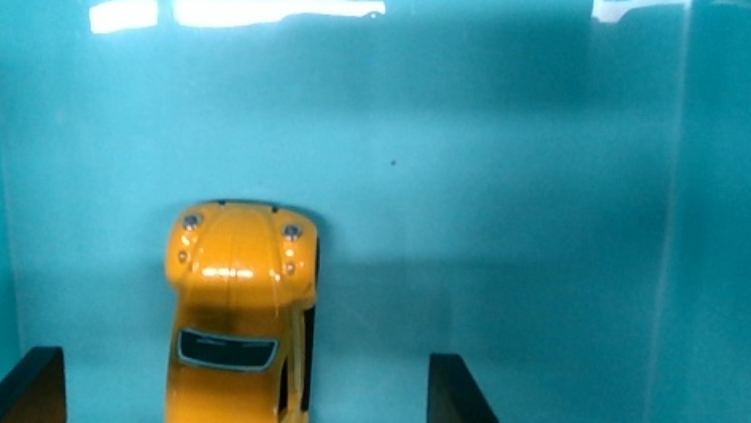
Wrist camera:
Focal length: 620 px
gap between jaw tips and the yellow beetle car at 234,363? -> about 1.7 centimetres
